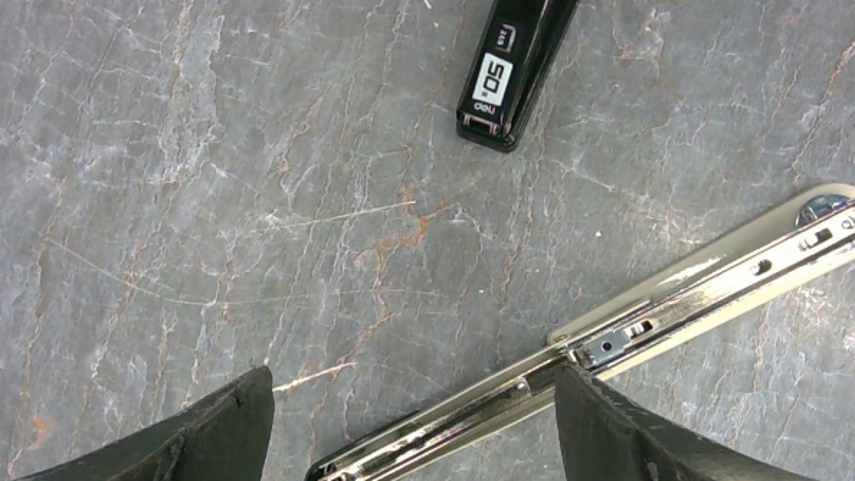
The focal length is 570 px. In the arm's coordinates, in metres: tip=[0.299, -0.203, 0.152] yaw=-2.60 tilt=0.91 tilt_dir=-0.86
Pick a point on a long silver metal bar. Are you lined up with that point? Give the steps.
Long silver metal bar: at (819, 231)
Going straight down, the gripper lands at: (474, 353)
Gap right in the image ≈ 0.155 m
Gap up in the image ≈ 0.056 m
Image right, in the arm's axes = (cos(yaw), sin(yaw)) = (cos(-2.60), sin(-2.60)) = (-0.857, -0.516)
Image up, in the arm's axes = (-sin(yaw), cos(yaw)) = (0.516, -0.857)
Move = gap right × image right + gap up × image up = 0.155 × (-0.857, -0.516) + 0.056 × (0.516, -0.857) = (-0.104, -0.128) m
Target = tip + move = (0.299, -0.203) + (-0.104, -0.128) = (0.195, -0.331) m
Distance to move = √((-0.104)² + (-0.128)²) = 0.165 m
Lined up (within 0.02 m)? 0.165 ≥ 0.02, so no
